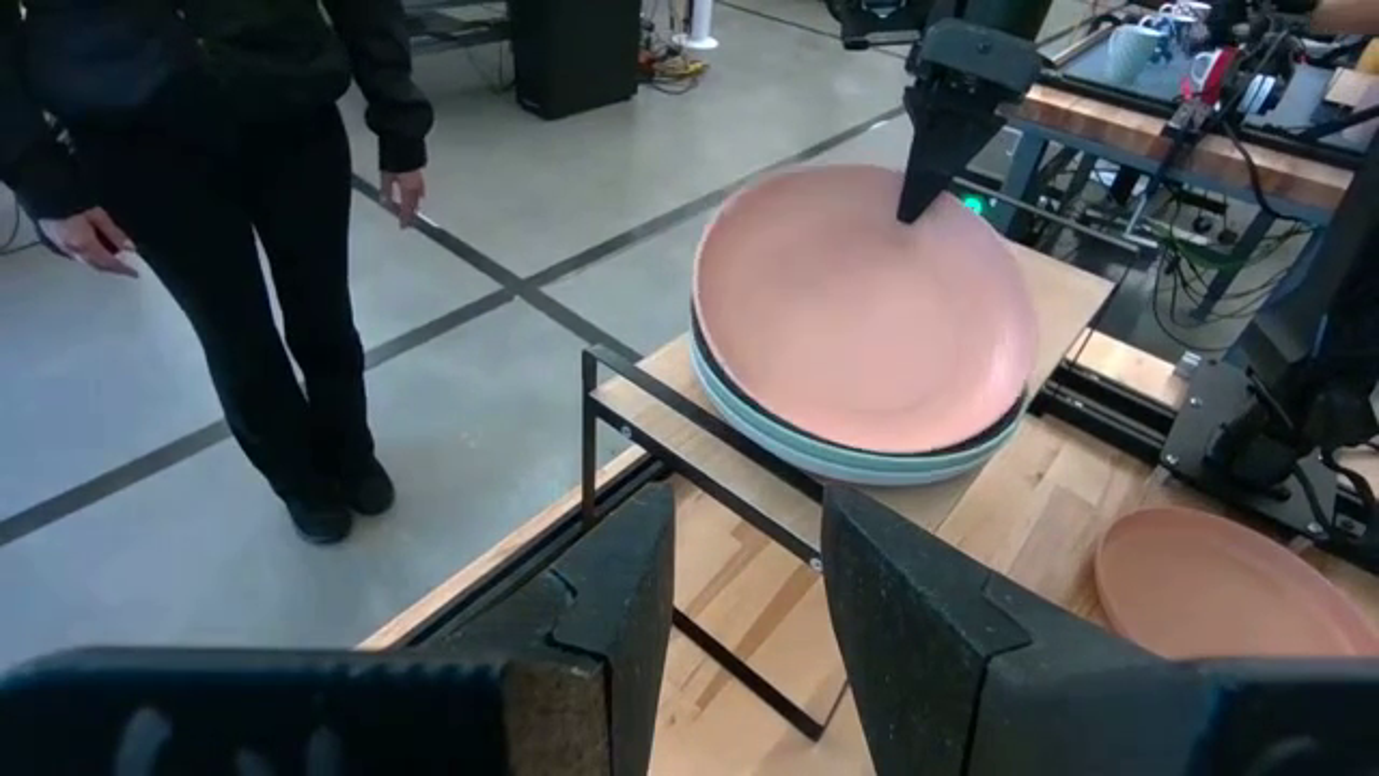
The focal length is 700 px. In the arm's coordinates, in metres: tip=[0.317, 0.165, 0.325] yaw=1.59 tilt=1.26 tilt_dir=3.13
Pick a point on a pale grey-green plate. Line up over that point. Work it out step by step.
Pale grey-green plate: pixel (862, 462)
Where the gripper would land: below the image
Error right in the image ≈ 0.084 m
Error up in the image ≈ 0.174 m
Image right, in the arm's axes = (cos(yaw), sin(yaw)) = (cos(1.59), sin(1.59)) = (-0.019, 1.000)
Image up, in the arm's axes = (-sin(yaw), cos(yaw)) = (-1.000, -0.019)
Move = error right × image right + error up × image up = 0.084 × (-0.019, 1.000) + 0.174 × (-1.000, -0.019) = (-0.176, 0.081) m
Goal = tip + move = (0.317, 0.165) + (-0.176, 0.081) = (0.141, 0.246) m
Length of the move = √((-0.176)² + 0.081²) = 0.194 m
Lined up before moving (within 0.02 m)? 0.194 ≥ 0.02, so no
